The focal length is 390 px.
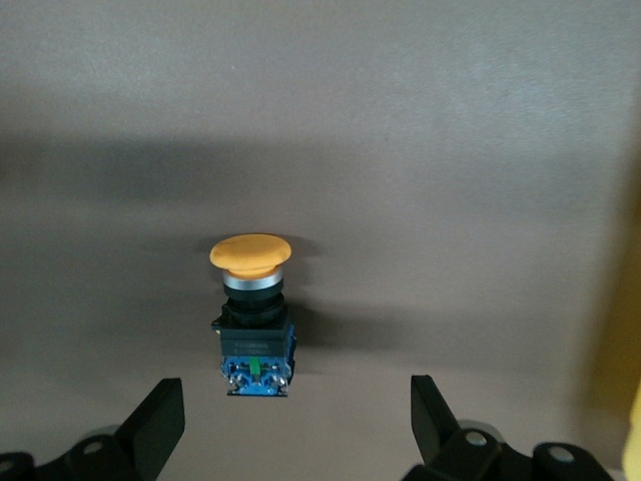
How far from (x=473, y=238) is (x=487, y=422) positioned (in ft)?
0.373

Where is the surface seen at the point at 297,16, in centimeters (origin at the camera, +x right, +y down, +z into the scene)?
(-1.1, -10.3, 17.7)

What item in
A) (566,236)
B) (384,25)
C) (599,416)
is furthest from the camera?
(599,416)

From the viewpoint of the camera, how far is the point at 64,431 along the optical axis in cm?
24.6

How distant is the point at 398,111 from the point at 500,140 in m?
0.051

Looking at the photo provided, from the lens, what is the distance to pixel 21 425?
0.808 ft

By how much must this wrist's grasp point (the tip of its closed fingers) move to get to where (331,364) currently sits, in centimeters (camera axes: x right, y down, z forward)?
(1.5, 1.1, 6.0)

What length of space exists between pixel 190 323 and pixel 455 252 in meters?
0.152

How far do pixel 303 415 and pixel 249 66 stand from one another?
196mm

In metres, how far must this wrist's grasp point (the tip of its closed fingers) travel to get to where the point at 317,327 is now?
0.057

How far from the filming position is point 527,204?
0.193m

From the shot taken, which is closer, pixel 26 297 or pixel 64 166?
pixel 64 166

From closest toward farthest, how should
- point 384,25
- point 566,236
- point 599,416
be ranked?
point 384,25 → point 566,236 → point 599,416

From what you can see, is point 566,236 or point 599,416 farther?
point 599,416

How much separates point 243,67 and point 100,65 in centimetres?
7.0

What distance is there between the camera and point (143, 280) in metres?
0.216

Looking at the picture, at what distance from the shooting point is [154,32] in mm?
181

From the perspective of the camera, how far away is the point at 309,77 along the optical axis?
183 mm

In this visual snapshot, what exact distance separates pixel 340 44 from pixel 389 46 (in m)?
0.023

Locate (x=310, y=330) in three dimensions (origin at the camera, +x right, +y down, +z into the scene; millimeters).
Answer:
(-7, 50, 219)

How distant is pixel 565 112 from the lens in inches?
7.14

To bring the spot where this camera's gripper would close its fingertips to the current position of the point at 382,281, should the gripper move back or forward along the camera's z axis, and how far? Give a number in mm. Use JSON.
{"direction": "forward", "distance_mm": 45}

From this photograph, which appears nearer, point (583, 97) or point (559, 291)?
point (583, 97)

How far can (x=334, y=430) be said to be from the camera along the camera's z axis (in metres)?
0.235

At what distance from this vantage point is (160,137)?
0.194m

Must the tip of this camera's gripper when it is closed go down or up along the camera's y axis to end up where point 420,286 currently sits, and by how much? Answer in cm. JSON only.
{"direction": "up", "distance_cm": 3.6}

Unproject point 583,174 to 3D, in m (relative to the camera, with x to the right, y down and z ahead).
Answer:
(0.128, -0.033, 0.188)
